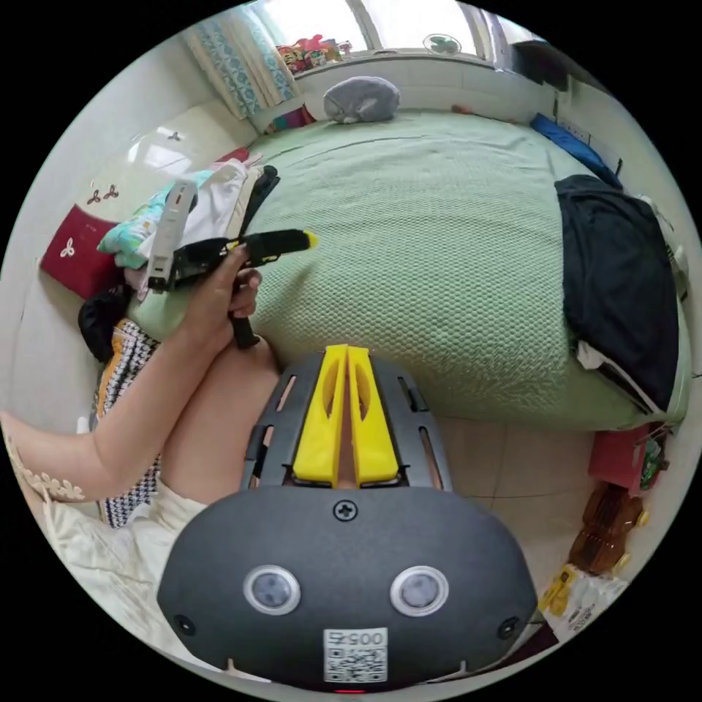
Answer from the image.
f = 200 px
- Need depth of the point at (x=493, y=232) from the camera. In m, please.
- About 0.215 meters from the camera.
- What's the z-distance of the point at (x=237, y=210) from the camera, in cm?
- About 33.0 centimeters from the camera.
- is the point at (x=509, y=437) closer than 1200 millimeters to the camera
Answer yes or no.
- yes
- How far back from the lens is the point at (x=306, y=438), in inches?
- It's about 2.7 inches away.
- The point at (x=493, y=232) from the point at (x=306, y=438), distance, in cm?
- Estimated: 32.9 centimeters.
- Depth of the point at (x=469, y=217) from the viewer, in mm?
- Depth: 235 millimeters.
